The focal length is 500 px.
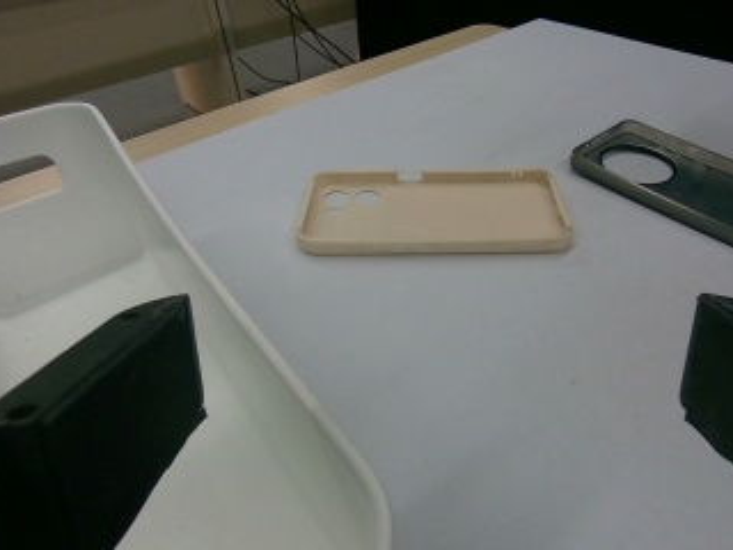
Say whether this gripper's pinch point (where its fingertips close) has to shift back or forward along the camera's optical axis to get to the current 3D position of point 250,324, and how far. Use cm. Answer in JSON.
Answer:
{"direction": "forward", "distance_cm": 2.5}

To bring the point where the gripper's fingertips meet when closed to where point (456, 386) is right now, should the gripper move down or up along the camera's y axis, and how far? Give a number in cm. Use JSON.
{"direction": "down", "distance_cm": 4.3}

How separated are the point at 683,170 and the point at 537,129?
0.119 metres

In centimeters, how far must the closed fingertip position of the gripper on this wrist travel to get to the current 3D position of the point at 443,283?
16.8

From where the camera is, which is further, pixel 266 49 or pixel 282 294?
pixel 266 49

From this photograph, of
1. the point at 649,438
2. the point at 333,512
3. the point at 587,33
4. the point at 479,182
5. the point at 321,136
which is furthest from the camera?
the point at 587,33

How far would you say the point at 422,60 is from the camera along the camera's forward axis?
59.6cm

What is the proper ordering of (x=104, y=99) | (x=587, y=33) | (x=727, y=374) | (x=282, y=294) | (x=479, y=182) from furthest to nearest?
(x=104, y=99) > (x=587, y=33) > (x=479, y=182) > (x=282, y=294) > (x=727, y=374)

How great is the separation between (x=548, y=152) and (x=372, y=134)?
145 mm

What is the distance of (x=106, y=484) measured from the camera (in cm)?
6.8

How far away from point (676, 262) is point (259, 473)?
0.252 metres

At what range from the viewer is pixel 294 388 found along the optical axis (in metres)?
0.121

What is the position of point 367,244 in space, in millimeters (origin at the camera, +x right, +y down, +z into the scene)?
(1, -19, 300)

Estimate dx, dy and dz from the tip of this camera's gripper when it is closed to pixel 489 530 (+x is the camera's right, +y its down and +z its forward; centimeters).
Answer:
(2.8, 8.6, 6.6)

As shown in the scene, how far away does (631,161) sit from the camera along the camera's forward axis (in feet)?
1.184

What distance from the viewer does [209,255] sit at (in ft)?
1.018

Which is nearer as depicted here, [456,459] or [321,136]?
[456,459]

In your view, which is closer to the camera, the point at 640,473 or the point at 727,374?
the point at 727,374

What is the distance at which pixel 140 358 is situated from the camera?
0.246 ft

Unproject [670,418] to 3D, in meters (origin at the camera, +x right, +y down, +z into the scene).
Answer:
(0.131, 0.062, 0.205)

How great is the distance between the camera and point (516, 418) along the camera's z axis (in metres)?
0.212

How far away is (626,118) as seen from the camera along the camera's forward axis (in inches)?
16.22

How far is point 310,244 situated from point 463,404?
137 millimetres

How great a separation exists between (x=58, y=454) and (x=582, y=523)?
0.179 meters

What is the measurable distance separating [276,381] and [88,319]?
188mm

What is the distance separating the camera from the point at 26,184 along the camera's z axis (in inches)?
17.49

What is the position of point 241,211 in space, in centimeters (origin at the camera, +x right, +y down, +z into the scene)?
(-8.4, -4.3, 34.4)
